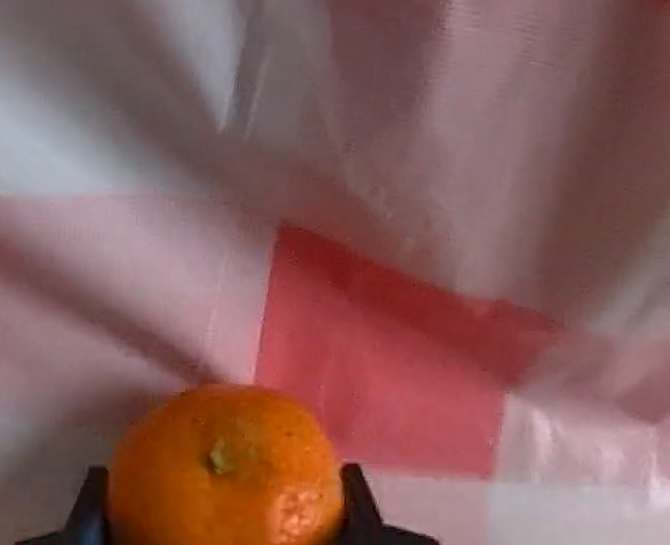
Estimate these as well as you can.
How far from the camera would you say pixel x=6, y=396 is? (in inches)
4.7 in
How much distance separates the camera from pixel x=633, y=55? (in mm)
71 mm
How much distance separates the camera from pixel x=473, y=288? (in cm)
10.6 cm
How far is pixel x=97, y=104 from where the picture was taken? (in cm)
8.6 cm
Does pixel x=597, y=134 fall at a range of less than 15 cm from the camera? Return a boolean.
True
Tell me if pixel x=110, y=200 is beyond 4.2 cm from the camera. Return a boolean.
True
